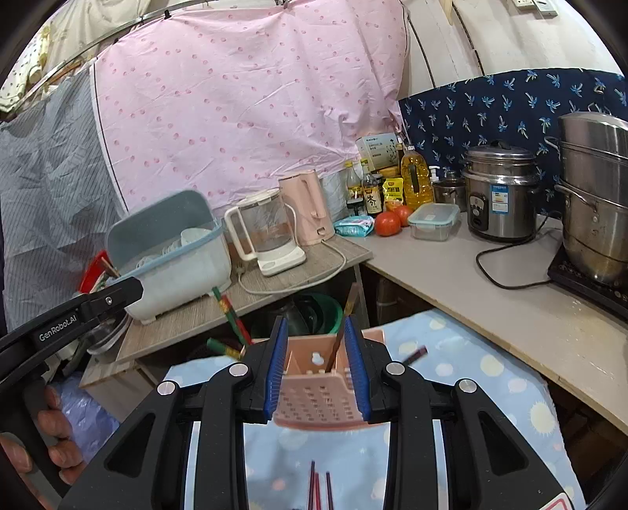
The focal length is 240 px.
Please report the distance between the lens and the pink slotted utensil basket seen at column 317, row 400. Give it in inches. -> 10.5in
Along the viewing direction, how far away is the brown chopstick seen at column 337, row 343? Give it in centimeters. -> 28.7cm
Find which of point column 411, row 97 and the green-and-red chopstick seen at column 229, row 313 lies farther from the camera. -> point column 411, row 97
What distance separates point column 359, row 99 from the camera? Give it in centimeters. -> 88.3cm
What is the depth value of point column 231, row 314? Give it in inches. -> 12.3in
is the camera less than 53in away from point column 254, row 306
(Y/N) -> Y
